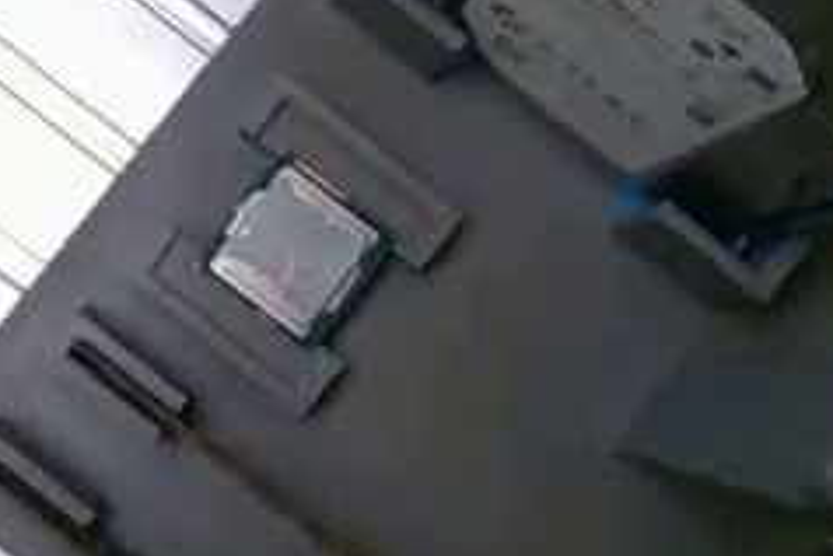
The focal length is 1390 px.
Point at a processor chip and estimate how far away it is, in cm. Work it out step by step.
Location: (299, 253)
Opposite edges: (238, 208), (352, 295)
Size in the image = sqrt((352 - 238)^2 + (295 - 208)^2) = 143 px
Actual size: about 3.5 cm
Distance from the camera = focal length * actual size / size in the image = 1390 * 3.5 / 143 = 34.0 cm
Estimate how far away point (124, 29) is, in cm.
35.8
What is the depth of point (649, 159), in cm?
32.2
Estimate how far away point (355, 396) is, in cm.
35.5
